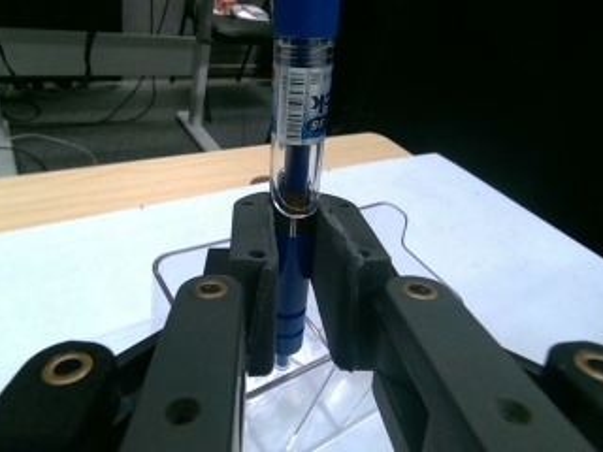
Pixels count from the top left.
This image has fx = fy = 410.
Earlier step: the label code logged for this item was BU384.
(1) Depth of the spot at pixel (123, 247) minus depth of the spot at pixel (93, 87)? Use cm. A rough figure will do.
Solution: -159
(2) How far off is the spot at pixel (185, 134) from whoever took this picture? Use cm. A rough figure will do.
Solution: 175
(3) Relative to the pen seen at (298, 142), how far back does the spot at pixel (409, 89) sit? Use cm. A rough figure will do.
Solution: 97
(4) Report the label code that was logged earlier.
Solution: The label code logged earlier was BU384.
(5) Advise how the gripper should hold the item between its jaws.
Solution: Gently, upright and steady.
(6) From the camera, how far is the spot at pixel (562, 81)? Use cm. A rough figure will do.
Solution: 79
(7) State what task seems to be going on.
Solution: The gripper seems to be placing a pen into, or lifting it out of, a clear container.
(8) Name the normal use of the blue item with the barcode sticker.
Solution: Writing or marking.
